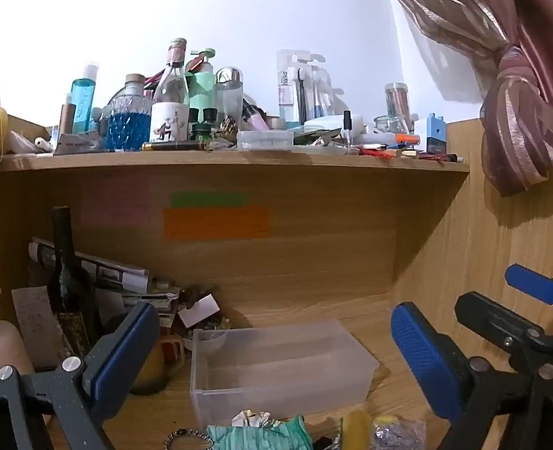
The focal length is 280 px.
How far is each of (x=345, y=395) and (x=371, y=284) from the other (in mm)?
347

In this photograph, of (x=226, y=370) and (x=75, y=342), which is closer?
(x=75, y=342)

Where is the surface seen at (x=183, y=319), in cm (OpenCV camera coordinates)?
(-16.6, 16.8, 45.9)

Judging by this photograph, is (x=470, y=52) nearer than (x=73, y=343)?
No

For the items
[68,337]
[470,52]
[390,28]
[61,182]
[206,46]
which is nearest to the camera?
[68,337]

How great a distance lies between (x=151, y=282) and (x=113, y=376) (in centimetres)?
45.9

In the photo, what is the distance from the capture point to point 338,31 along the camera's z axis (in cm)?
55.4

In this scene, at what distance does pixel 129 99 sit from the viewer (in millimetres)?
305

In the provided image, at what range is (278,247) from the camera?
57.3cm

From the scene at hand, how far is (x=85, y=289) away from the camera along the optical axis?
0.984ft

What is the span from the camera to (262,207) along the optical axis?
0.553m

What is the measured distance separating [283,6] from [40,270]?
28.91 inches

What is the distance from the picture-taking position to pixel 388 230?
2.086 ft

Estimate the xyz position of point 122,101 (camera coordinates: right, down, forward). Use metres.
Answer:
(-0.202, -0.162, 0.302)

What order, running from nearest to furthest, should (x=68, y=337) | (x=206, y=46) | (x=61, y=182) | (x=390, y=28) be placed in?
(x=68, y=337), (x=61, y=182), (x=206, y=46), (x=390, y=28)

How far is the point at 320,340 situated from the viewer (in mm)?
487

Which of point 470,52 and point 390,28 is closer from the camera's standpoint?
point 470,52

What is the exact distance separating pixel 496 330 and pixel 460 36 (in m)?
0.472

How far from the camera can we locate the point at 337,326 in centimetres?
47.6

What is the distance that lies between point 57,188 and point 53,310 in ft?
0.965

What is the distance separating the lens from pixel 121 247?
0.487m

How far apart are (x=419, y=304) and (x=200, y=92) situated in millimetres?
615

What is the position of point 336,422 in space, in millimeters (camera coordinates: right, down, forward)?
(83, 274, 313)
